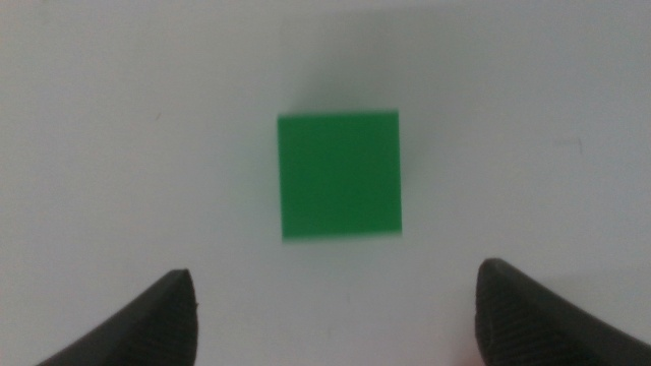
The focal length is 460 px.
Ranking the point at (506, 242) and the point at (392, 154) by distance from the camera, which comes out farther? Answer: The point at (506, 242)
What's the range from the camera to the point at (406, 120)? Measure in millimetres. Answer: ~238 millimeters
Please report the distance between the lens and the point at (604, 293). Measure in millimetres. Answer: ~247 millimeters
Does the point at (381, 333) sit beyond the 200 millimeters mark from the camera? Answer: Yes
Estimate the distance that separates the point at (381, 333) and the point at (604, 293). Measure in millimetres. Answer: ~122 millimeters
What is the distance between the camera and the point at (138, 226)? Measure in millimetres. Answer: ~229 millimeters
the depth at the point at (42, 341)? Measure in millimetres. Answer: ~228 millimeters
